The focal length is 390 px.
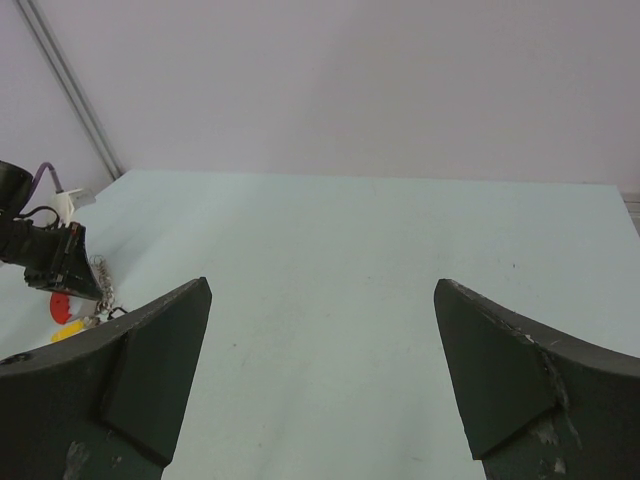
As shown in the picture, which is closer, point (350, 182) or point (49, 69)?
point (350, 182)

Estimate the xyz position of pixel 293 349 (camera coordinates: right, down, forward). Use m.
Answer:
(-0.040, 0.136, 0.499)

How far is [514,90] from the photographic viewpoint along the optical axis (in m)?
0.625

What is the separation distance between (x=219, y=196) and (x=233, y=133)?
0.145 m

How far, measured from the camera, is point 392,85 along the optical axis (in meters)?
0.683

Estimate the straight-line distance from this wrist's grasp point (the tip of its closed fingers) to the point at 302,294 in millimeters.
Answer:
428

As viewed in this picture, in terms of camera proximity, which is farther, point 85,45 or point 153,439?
point 85,45

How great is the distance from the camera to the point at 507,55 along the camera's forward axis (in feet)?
1.961

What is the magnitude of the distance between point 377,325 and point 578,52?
0.495m

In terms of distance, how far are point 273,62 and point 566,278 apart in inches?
23.80

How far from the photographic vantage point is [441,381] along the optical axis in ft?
1.429

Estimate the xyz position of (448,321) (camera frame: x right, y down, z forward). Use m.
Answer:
(0.043, 0.027, 0.135)

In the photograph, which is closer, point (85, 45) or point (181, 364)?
point (181, 364)

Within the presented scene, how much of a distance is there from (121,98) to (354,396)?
84.6 centimetres

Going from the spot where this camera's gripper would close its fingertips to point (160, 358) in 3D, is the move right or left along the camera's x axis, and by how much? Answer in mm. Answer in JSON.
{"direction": "left", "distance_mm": 43}

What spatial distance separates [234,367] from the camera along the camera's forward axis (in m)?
0.492

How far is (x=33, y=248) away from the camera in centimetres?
53.1

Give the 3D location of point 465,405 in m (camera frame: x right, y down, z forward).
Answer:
(0.043, 0.050, 0.118)

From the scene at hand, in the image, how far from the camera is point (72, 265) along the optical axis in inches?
22.40

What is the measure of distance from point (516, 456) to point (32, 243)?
627mm

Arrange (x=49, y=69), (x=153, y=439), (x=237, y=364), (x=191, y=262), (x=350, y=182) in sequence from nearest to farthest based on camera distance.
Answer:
(x=153, y=439)
(x=237, y=364)
(x=191, y=262)
(x=350, y=182)
(x=49, y=69)

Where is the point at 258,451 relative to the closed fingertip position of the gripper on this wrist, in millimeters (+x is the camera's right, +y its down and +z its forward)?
(-68, 202, 258)

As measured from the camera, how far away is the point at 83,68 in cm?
87.5

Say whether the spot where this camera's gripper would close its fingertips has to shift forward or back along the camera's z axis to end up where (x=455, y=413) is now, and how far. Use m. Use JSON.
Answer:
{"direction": "forward", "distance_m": 0.257}

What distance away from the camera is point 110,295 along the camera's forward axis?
63.4 centimetres

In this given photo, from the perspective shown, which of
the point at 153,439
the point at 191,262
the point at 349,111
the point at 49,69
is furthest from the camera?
the point at 49,69

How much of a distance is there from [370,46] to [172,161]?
0.572m
